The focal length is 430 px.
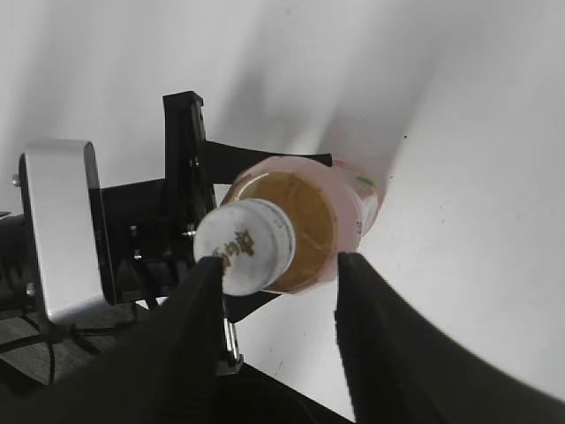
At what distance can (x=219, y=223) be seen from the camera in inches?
5.30

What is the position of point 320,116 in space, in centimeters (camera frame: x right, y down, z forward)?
(2.7, -6.2, 33.8)

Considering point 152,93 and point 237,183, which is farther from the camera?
point 152,93

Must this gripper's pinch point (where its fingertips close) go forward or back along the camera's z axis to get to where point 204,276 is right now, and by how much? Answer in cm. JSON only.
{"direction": "back", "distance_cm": 2.0}

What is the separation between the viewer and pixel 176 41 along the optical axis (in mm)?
367

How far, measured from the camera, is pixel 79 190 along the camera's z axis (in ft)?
0.538

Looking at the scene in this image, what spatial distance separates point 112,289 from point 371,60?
0.241 meters

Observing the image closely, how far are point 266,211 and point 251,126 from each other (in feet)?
0.733

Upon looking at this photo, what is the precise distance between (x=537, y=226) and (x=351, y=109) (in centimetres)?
15.4

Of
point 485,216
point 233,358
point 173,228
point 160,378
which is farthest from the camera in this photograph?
point 485,216

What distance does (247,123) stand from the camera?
0.356m

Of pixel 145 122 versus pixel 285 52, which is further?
pixel 145 122

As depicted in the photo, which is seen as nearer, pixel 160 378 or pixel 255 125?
pixel 160 378

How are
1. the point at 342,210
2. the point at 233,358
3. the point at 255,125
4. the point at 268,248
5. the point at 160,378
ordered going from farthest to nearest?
the point at 255,125 → the point at 233,358 → the point at 342,210 → the point at 268,248 → the point at 160,378

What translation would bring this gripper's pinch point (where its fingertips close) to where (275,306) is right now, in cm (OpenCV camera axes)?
(-0.6, 6.9, 24.6)

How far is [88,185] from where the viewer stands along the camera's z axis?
166mm

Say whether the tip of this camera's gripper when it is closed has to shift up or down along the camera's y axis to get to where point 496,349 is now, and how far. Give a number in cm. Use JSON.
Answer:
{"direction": "down", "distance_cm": 8.6}

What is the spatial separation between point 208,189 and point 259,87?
140 mm

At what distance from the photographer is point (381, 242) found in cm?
33.4

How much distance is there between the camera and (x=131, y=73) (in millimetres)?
383

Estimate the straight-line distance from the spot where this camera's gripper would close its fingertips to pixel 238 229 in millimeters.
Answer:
23

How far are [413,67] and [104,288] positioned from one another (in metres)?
0.254

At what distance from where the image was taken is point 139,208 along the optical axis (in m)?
0.213

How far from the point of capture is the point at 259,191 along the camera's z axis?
17.2cm

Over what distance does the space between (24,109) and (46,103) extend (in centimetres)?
2.8

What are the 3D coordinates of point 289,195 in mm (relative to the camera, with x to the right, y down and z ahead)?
(2, 0, 171)

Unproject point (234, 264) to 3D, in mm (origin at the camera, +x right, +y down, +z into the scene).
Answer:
(-15, 21, 132)
